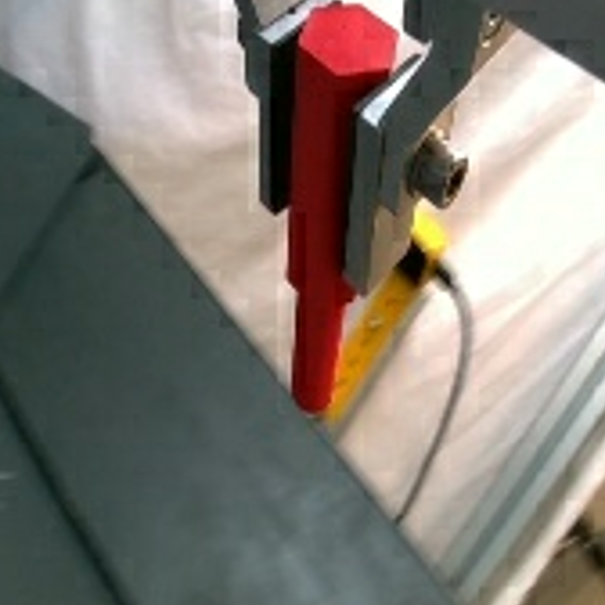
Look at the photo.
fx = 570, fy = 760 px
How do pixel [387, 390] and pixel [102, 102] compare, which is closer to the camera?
pixel [387, 390]

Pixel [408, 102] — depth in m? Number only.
0.099

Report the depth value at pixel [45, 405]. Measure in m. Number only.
0.489

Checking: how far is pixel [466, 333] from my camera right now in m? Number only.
0.558

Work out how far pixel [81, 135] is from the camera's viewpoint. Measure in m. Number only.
0.628

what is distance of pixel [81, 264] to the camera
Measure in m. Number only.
0.569

